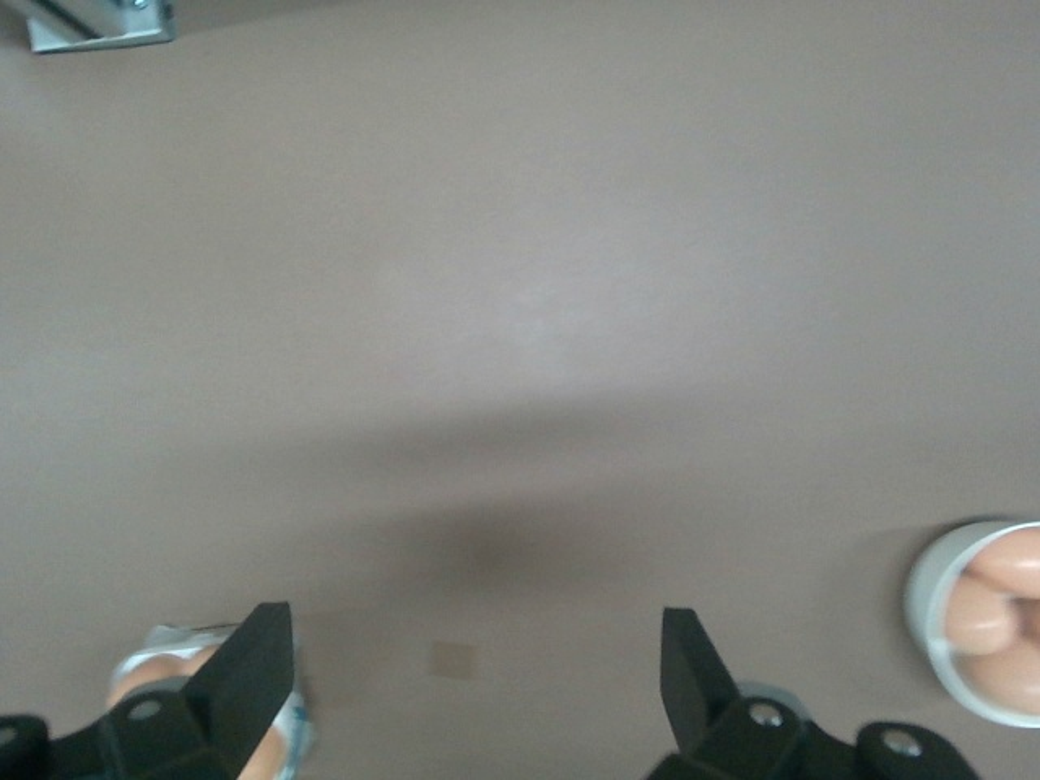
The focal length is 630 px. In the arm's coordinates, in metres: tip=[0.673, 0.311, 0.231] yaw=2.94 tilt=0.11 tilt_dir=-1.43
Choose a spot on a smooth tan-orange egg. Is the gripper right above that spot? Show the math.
Smooth tan-orange egg: at (160, 667)
Spot straight below the gripper: (517, 479)
Error right in the image ≈ -0.213 m
Error up in the image ≈ -0.105 m
Image right, in the arm's axes = (cos(yaw), sin(yaw)) = (cos(2.94), sin(2.94)) = (-0.980, 0.200)
Image up, in the arm's axes = (-sin(yaw), cos(yaw)) = (-0.200, -0.980)
Move = error right × image right + error up × image up = -0.213 × (-0.980, 0.200) + (-0.105) × (-0.200, -0.980) = (0.230, 0.060) m
Target = tip + move = (0.673, 0.311) + (0.230, 0.060) = (0.903, 0.371) m
Length of the move = √(0.230² + 0.060²) = 0.238 m
Lined up (within 0.02 m)? 0.238 ≥ 0.02, so no
